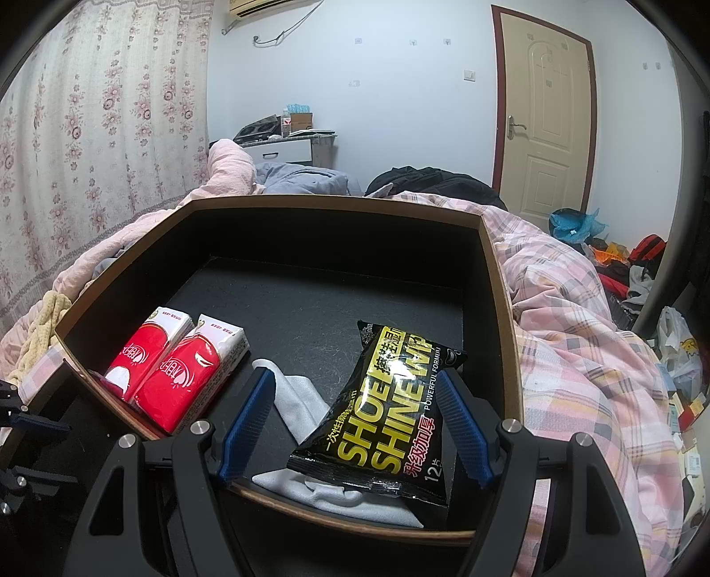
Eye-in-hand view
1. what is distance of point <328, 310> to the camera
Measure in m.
0.282 meters
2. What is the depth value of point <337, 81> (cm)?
177.8 centimeters
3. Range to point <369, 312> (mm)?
281 millimeters
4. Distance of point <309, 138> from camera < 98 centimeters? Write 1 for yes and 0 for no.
0
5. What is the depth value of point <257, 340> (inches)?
10.0 inches
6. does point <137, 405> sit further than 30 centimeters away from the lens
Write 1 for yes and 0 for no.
0
